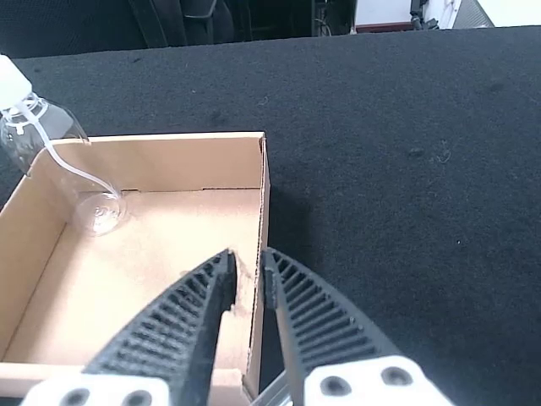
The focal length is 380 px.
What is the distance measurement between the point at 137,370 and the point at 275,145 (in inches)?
9.04

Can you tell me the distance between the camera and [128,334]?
3.66 inches

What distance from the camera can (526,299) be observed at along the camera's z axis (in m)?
0.209

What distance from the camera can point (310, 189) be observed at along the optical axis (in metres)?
0.267

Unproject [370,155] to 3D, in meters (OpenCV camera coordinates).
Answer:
(0.077, -0.033, 0.278)

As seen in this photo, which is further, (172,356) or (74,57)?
(74,57)

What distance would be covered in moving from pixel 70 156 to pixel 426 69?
11.14 inches

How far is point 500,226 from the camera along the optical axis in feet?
0.771

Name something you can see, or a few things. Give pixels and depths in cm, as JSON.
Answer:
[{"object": "cardboard box", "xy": [170, 139], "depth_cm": 24.5}]

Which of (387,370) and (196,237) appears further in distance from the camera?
(196,237)

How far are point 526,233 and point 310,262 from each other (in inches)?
5.10

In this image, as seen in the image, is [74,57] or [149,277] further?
[74,57]

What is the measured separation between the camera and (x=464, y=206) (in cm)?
24.6

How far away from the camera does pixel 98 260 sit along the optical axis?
261mm

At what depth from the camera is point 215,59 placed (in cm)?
36.9

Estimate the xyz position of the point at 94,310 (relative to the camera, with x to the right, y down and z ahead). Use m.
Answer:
(-0.106, 0.069, 0.240)

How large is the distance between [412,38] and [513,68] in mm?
88

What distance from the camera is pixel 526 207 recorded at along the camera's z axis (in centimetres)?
24.1
